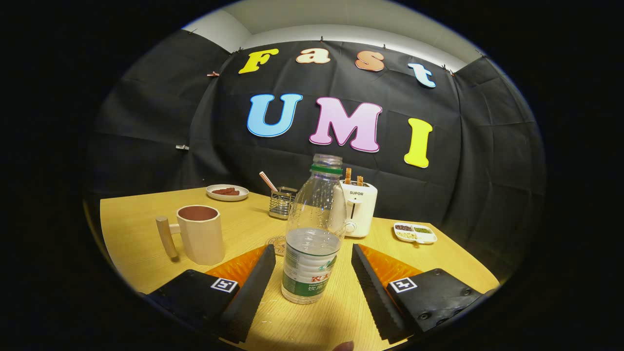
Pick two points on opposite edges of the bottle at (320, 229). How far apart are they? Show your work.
Real size ≈ 5.8 cm
Endpoints: (287, 224), (344, 234)
Size in the image = √((344 - 287)² + (234 - 224)²) = 58 px
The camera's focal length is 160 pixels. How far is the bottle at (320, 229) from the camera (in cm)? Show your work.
Distance from the camera = focal length × real size / size in the image = 160 × 5.8 / 58 = 16.0 cm
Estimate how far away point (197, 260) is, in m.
0.18
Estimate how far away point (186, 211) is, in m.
0.21
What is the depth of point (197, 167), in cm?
87.4
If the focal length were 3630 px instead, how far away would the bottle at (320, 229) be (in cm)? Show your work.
Distance from the camera = focal length × real size / size in the image = 3630 × 5.8 / 58 = 363.0 cm
